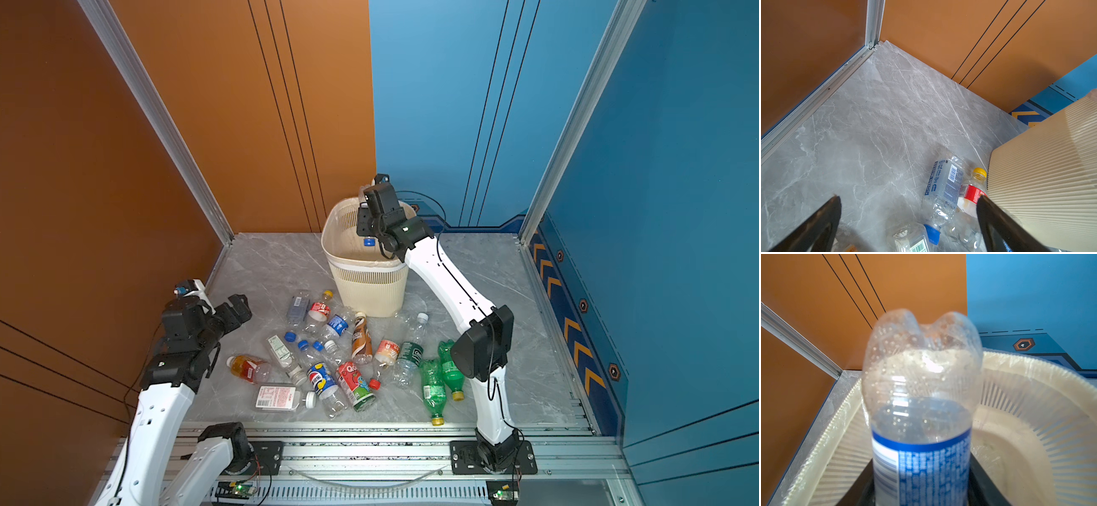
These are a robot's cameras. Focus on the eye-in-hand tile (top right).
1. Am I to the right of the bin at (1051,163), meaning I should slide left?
No
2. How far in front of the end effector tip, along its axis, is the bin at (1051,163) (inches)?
5.2 in
